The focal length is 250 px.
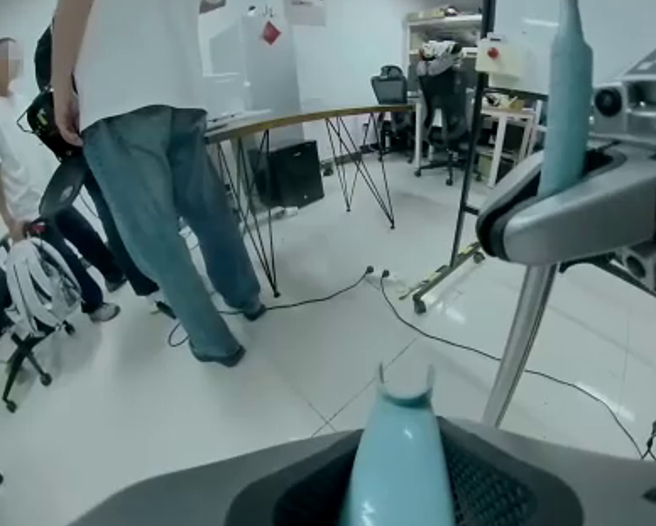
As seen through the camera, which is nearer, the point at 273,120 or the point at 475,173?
the point at 273,120

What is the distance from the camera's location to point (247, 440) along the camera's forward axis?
27.18 inches

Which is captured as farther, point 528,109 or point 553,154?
point 528,109

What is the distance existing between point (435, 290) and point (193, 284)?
37.55 inches

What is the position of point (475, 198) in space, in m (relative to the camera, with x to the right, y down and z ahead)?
(1.212, -0.583, 1.900)

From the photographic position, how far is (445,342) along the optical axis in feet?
2.753

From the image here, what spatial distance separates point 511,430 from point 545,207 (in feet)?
2.666

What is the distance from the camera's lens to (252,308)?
1096mm

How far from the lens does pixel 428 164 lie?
8.252 feet

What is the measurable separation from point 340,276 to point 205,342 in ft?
2.206

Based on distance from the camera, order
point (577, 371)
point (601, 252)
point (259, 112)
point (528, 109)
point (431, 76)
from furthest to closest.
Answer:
point (528, 109) > point (431, 76) > point (259, 112) > point (577, 371) > point (601, 252)

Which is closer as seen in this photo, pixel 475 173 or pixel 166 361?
pixel 166 361

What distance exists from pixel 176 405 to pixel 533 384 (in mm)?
1285

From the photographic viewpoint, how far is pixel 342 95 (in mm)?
2714

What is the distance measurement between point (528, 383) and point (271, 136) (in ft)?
7.713

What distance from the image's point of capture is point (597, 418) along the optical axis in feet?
1.399

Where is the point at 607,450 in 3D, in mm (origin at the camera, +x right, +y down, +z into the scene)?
(810, 557, 335)

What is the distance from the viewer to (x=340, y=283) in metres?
1.230

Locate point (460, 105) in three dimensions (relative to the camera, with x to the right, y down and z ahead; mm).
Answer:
(1055, -1410, 1862)

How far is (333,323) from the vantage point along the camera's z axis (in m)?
1.020

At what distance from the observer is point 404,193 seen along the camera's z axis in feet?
6.851

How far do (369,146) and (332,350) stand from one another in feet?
10.361

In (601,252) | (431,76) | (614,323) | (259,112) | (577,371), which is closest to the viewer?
(601,252)
